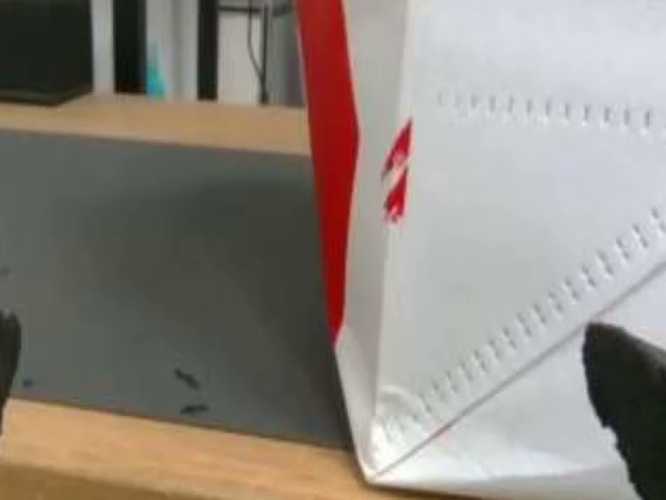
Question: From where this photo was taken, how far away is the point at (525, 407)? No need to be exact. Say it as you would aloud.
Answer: twenty-four centimetres

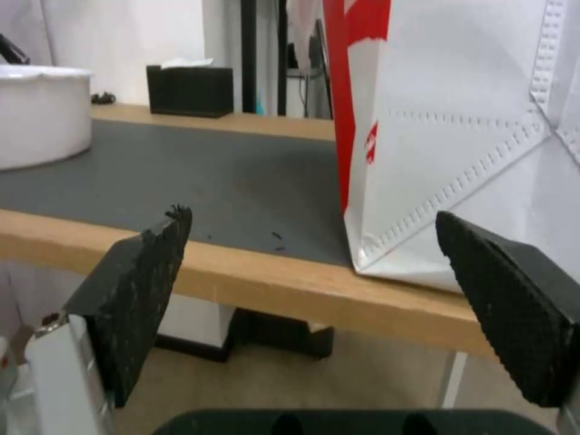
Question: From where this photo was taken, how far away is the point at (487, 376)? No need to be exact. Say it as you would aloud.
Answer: one hundred twenty-one centimetres

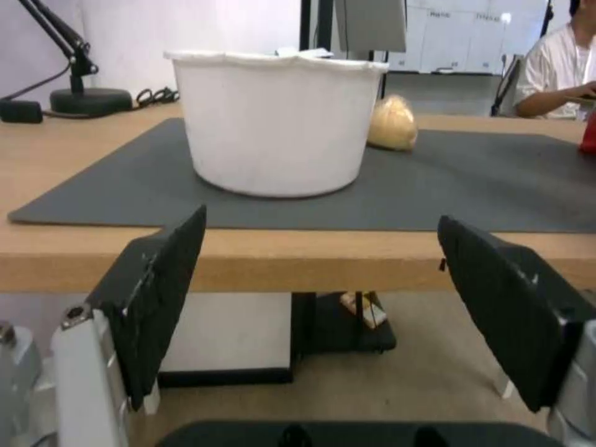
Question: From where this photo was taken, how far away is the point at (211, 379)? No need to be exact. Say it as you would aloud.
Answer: one hundred eleven centimetres

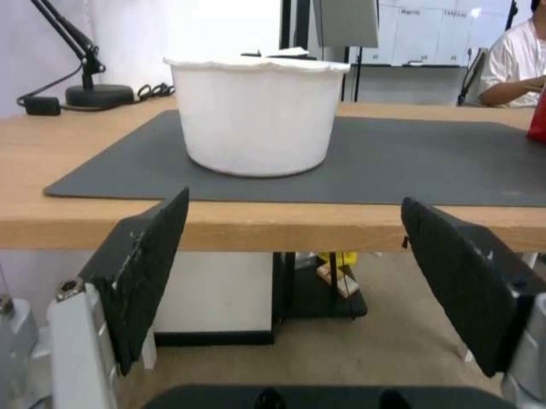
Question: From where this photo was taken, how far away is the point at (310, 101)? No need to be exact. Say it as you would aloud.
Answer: thirty-one centimetres

